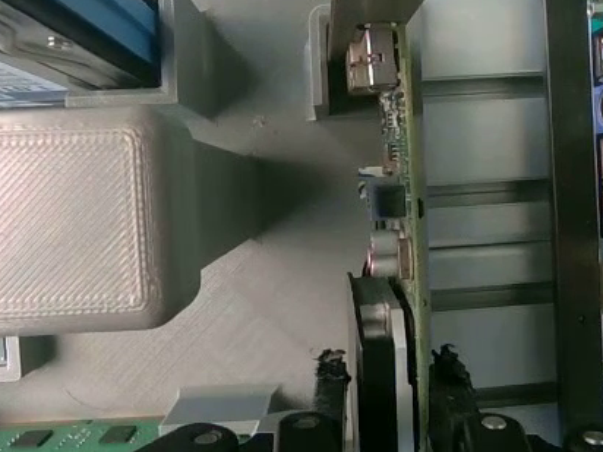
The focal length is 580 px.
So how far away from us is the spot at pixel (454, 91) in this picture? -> Approximately 210 millimetres.
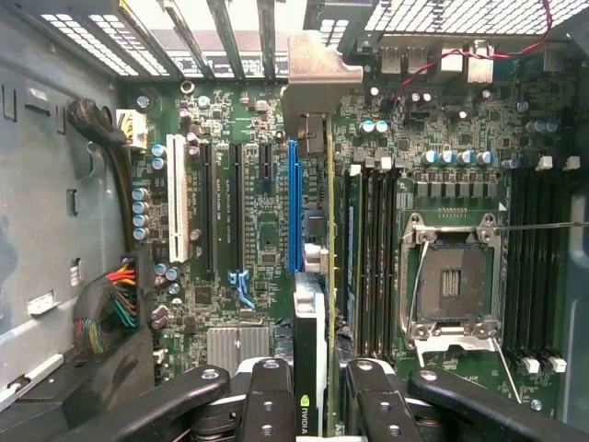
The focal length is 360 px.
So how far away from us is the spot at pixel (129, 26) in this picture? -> Approximately 166 millimetres.
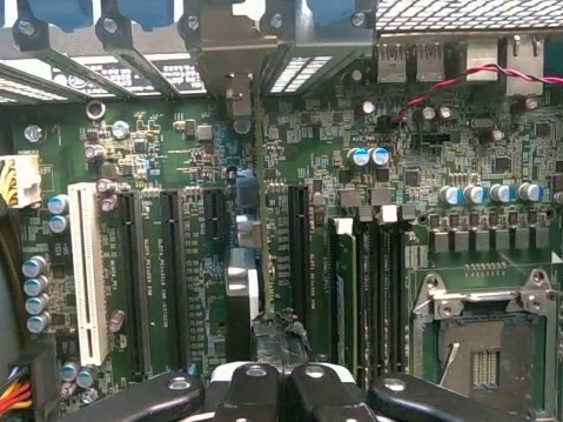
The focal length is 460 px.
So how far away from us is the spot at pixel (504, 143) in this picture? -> Approximately 235 millimetres.
